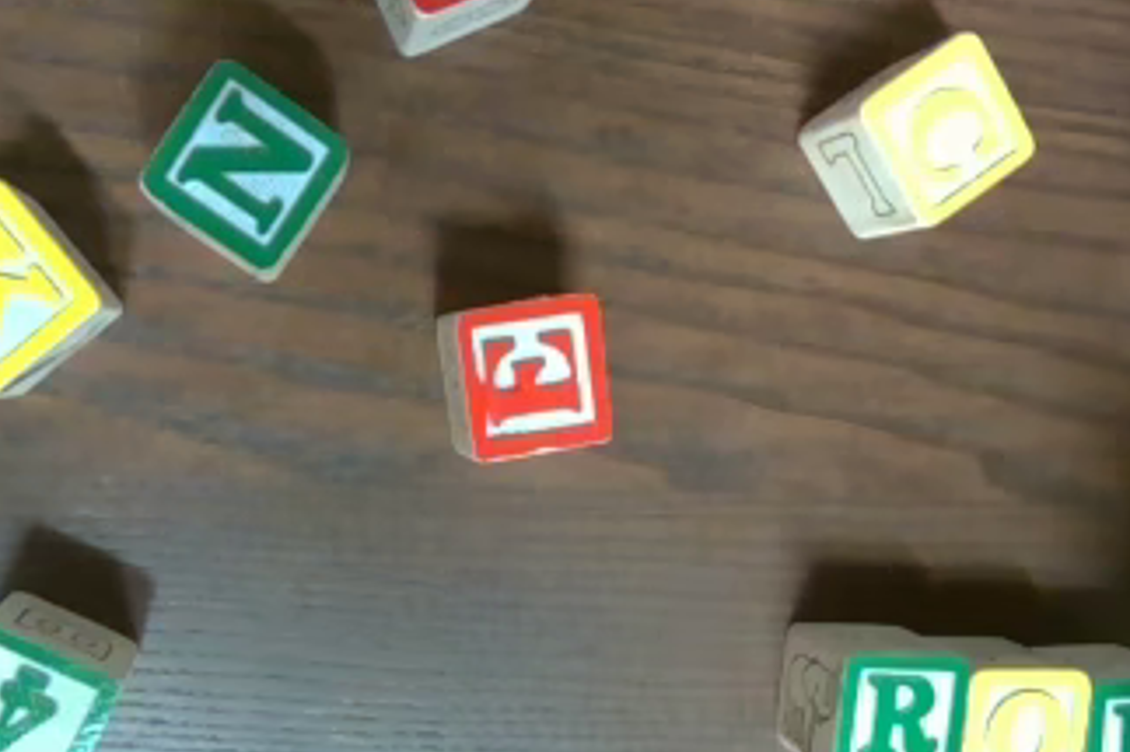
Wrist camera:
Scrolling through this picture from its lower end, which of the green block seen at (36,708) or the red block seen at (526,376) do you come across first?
the green block
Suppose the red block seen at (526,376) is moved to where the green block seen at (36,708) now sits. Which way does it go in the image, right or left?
left
